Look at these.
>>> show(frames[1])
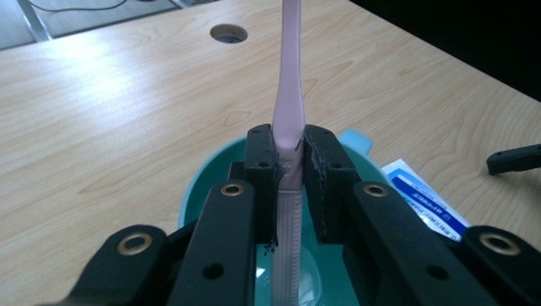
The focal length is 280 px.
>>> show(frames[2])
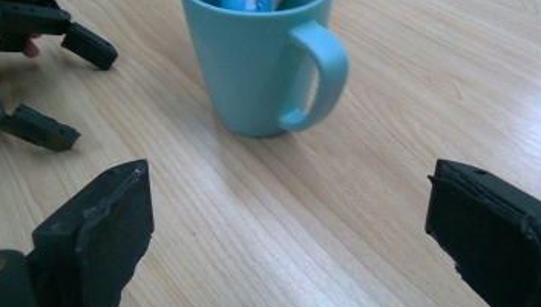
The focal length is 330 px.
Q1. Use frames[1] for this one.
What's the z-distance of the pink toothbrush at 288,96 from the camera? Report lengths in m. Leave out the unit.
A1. 0.102

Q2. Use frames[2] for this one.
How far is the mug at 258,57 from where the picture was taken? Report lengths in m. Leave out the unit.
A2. 0.175

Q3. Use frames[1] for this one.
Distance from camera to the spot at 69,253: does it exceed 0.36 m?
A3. no

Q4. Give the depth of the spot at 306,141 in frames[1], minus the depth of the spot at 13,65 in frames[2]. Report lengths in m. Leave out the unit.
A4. -0.188

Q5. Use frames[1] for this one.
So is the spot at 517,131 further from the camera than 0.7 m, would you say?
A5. no

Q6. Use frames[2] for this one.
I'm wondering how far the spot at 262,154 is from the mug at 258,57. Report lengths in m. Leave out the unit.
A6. 0.076

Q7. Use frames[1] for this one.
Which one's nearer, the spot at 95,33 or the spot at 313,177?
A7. spot at 313,177

